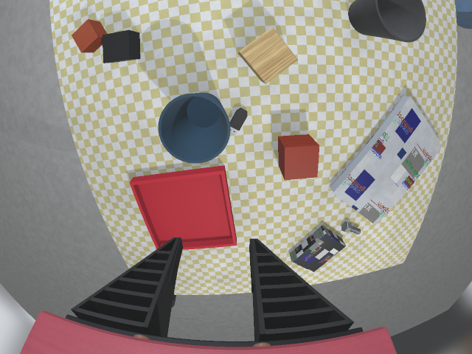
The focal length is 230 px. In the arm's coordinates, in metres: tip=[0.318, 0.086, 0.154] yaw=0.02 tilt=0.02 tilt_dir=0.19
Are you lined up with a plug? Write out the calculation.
Plug: at (237, 120)
Where the gripper would land: (224, 138)
Offset right in the image ≈ 0.016 m
Offset up in the image ≈ 0.002 m
Image right, in the arm's axes = (cos(yaw), sin(yaw)) = (cos(0.02), sin(0.02)) = (1.000, 0.020)
Image up, in the arm's axes = (-sin(yaw), cos(yaw)) = (-0.020, 1.000)
Move = offset right · image right + offset up · image up = 0.016 · (1.000, 0.020) + 0.002 · (-0.020, 1.000) = (0.016, 0.002) m
Goal = tip + move = (0.318, 0.086) + (0.016, 0.002) = (0.334, 0.088) m
Length of the move = √(0.016² + 0.002²) = 0.016 m
Lined up (within 0.02 m)? 0.016 < 0.02, so yes
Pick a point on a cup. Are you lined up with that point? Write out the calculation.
Cup: at (194, 127)
Where the gripper would land: (224, 138)
Offset right in the image ≈ -0.043 m
Offset up in the image ≈ -0.007 m, ignoring height (the point only appears above the landing spot because of the viewpoint)
Image right, in the arm's axes = (cos(yaw), sin(yaw)) = (cos(0.02), sin(0.02)) = (1.000, 0.020)
Image up, in the arm's axes = (-sin(yaw), cos(yaw)) = (-0.020, 1.000)
Move = offset right · image right + offset up · image up = -0.043 · (1.000, 0.020) + (-0.007) · (-0.020, 1.000) = (-0.043, -0.008) m
Goal = tip + move = (0.318, 0.086) + (-0.043, -0.008) = (0.275, 0.078) m
Length of the move = √((-0.043)² + (-0.008)²) = 0.044 m
Lined up (within 0.02 m)? 0.044 ≥ 0.02, so no
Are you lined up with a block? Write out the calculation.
Block: at (298, 156)
Where the gripper would land: (224, 138)
Offset right in the image ≈ 0.095 m
Offset up in the image ≈ -0.037 m
Image right, in the arm's axes = (cos(yaw), sin(yaw)) = (cos(0.02), sin(0.02)) = (1.000, 0.020)
Image up, in the arm's axes = (-sin(yaw), cos(yaw)) = (-0.020, 1.000)
Move = offset right · image right + offset up · image up = 0.095 · (1.000, 0.020) + (-0.037) · (-0.020, 1.000) = (0.096, -0.035) m
Goal = tip + move = (0.318, 0.086) + (0.096, -0.035) = (0.414, 0.051) m
Length of the move = √(0.096² + (-0.035)²) = 0.102 m
Lined up (within 0.02 m)? 0.102 ≥ 0.02, so no
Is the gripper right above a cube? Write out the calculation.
Cube: at (268, 55)
Where the gripper would land: (224, 138)
Offset right in the image ≈ 0.050 m
Offset up in the image ≈ 0.089 m
Image right, in the arm's axes = (cos(yaw), sin(yaw)) = (cos(0.02), sin(0.02)) = (1.000, 0.020)
Image up, in the arm's axes = (-sin(yaw), cos(yaw)) = (-0.020, 1.000)
Move = offset right · image right + offset up · image up = 0.050 · (1.000, 0.020) + 0.089 · (-0.020, 1.000) = (0.048, 0.090) m
Goal = tip + move = (0.318, 0.086) + (0.048, 0.090) = (0.366, 0.176) m
Length of the move = √(0.048² + 0.090²) = 0.102 m
Lined up (within 0.02 m)? 0.102 ≥ 0.02, so no
